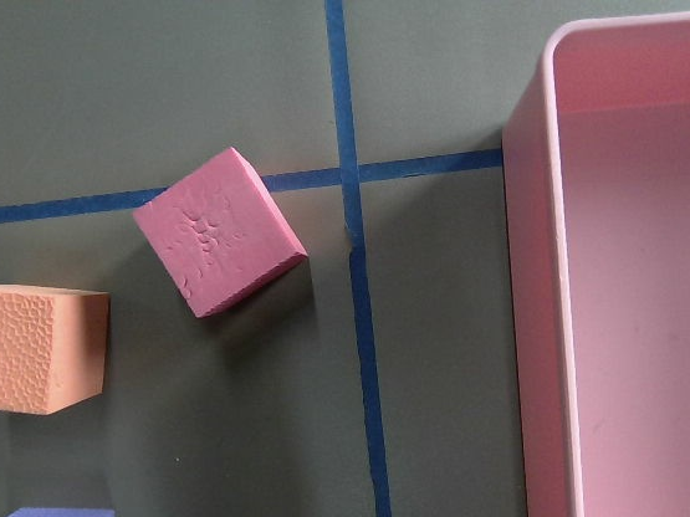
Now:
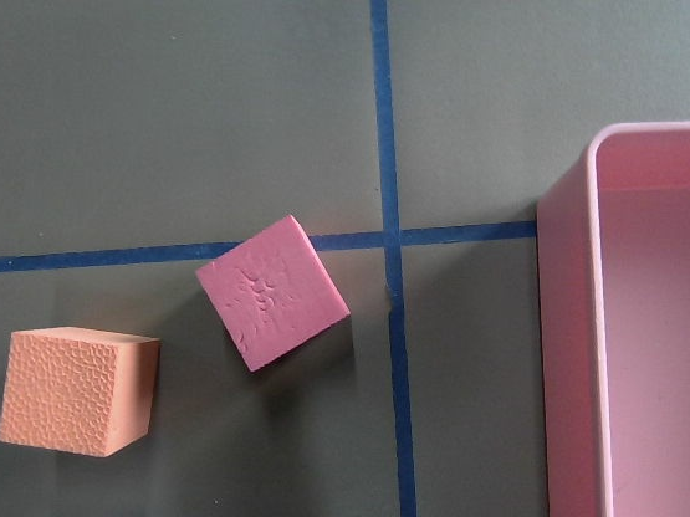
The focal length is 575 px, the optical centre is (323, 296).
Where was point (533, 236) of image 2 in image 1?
[500, 165]
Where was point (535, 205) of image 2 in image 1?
[500, 131]
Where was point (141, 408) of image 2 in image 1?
[90, 364]
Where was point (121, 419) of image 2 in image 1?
[65, 375]
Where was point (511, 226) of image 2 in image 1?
[476, 156]
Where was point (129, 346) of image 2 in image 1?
[69, 297]
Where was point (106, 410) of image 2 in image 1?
[45, 365]
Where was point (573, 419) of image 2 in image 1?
[540, 351]
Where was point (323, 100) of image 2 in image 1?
[270, 27]
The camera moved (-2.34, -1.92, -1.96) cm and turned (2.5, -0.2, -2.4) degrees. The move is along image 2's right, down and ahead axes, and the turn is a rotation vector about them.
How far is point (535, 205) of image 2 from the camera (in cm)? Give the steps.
Match in image 1: (500, 131)
Lens distortion: small
Without the rotation = (500, 131) rotated by (-2.5, 0.2, 2.4) degrees = (506, 165)
Shift in y = 165 − 205 = -40 px
Pixels from centre = 165 − 296 = -131 px
Depth = (focal length × move down − pixels from centre × move ahead) ÷ shift = (575 × (-1.92) − (-131) × (-1.96)) ÷ (-40) = (-1104 − 256.76) ÷ (-40) = -1360.76 ÷ (-40) = 34.0 cm
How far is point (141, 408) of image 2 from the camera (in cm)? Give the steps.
Match in image 1: (90, 364)
Lens distortion: small
Without the rotation = (90, 364) rotated by (-2.5, 0.2, 2.4) degrees = (88, 380)
Shift in x = 88 − 141 = -53 px
Pixels from centre = 88 − 323 = -235 px
Depth = (focal length × move right − pixels from centre × move ahead) ÷ shift = (575 × (-2.34) − (-235) × (-1.96)) ÷ (-53) = (-1345.5 − 460.6) ÷ (-53) = -1806.1 ÷ (-53) = 34.1 cm
